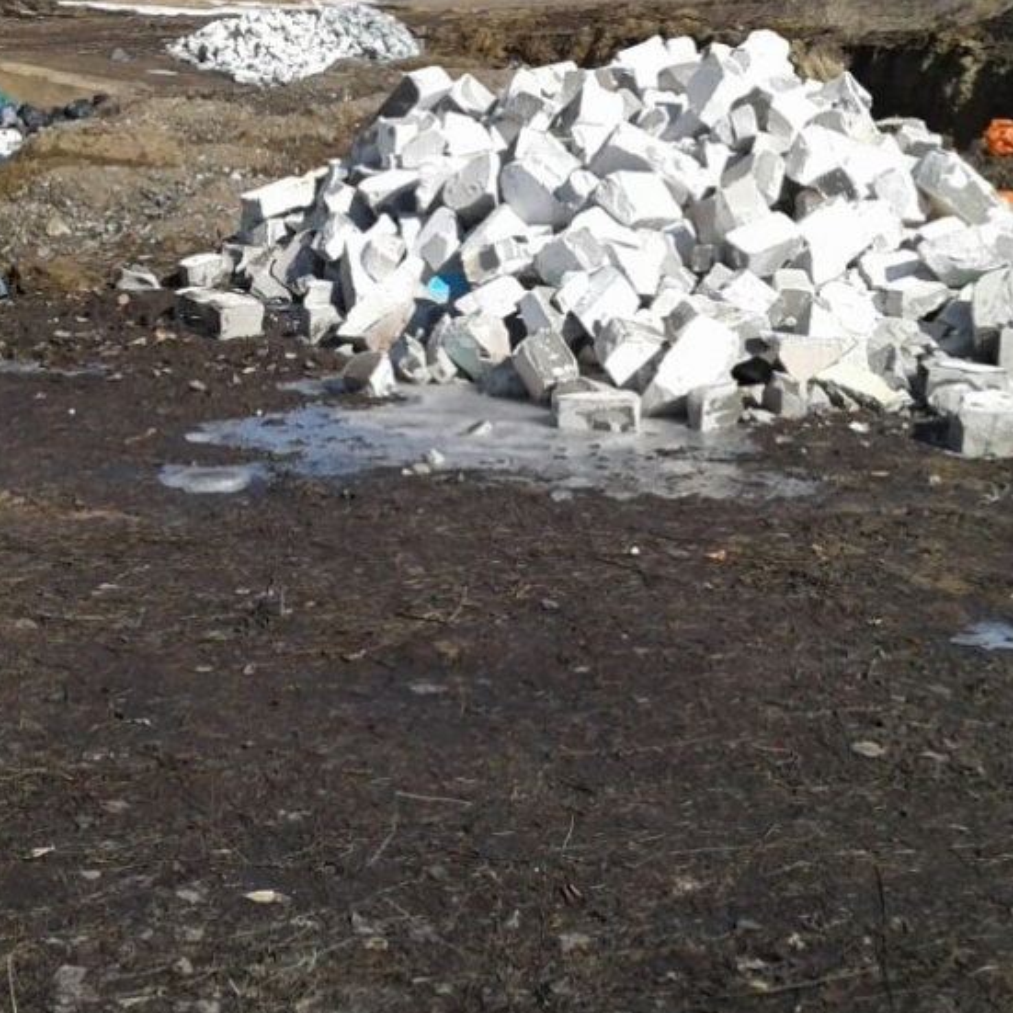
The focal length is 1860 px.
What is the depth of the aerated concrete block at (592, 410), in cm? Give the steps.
Edges: (553, 410), (642, 411)
Physical size ≈ 38.1 cm
Apparent size = √((642 - 553)² + (411 - 410)²) = 89 px
Depth = focal length · physical size / apparent size = 1860 · 38.1 / 89 = 796.2 cm
